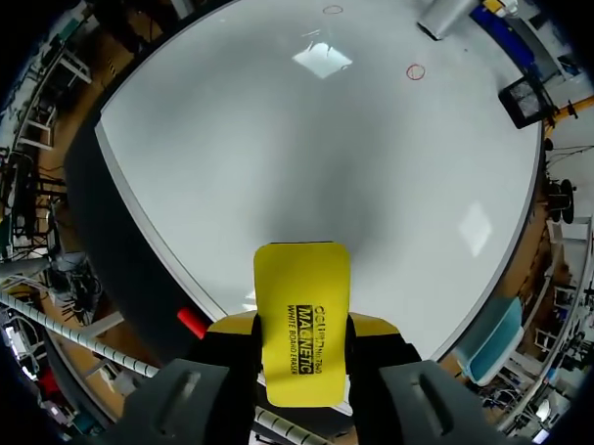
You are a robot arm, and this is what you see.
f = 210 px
Out of the surface at x=442, y=262 and the yellow eraser near x=300, y=320, the one further from the camera is the surface at x=442, y=262.
The direct distance between the surface at x=331, y=268 and the yellow eraser near x=300, y=320 works out to 3 centimeters.
As far as I can tell, the surface at x=331, y=268 is 9 centimeters from the camera.
The estimated depth of the surface at x=292, y=123 from the camera is 17 centimeters.
The camera sees the surface at x=422, y=303 at a depth of 17 centimeters.
The surface at x=200, y=362 is at a depth of 6 centimeters.
Measured from the camera, the surface at x=222, y=260 is 17 centimeters away.
